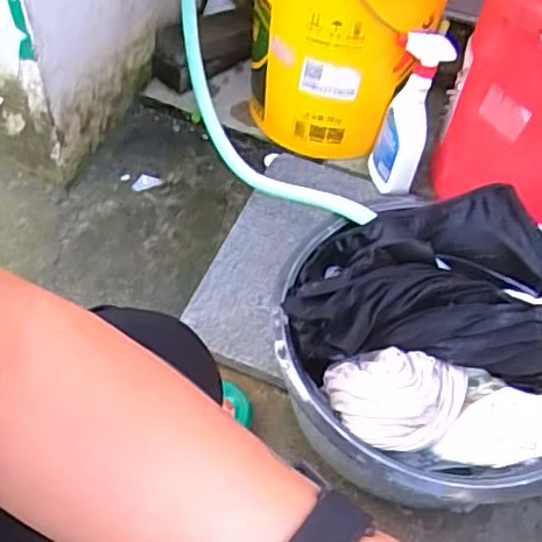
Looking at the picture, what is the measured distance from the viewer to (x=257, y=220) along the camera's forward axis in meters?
1.043

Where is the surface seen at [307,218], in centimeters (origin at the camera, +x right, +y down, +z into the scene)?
(5.5, -8.1, 105.3)

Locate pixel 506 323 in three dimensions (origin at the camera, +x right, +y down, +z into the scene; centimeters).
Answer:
(23.9, 5.5, 69.8)

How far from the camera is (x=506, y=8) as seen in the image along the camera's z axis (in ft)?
2.868

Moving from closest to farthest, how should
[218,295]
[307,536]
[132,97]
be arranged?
[307,536]
[218,295]
[132,97]

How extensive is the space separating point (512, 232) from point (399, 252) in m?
0.150

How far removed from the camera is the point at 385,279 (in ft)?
2.426

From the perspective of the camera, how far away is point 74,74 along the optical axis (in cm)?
96.5

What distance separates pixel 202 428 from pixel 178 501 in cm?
3.2

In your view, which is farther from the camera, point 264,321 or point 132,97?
point 132,97

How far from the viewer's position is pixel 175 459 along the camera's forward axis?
0.858 feet

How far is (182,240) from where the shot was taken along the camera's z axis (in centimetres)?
104.4

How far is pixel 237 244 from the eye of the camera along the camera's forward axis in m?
1.014

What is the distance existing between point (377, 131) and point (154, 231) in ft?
1.264

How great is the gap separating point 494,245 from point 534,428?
0.775 ft

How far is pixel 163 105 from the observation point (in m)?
1.188

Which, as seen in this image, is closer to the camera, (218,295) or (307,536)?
(307,536)

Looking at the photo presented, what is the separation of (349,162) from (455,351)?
20.54 inches

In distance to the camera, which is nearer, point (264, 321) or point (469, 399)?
point (469, 399)

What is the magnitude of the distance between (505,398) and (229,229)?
1.654 ft

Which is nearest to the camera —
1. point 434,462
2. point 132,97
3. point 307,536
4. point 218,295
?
point 307,536

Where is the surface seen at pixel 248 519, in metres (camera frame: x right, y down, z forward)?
(-0.009, 0.099, 0.262)

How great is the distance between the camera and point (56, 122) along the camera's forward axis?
963 millimetres
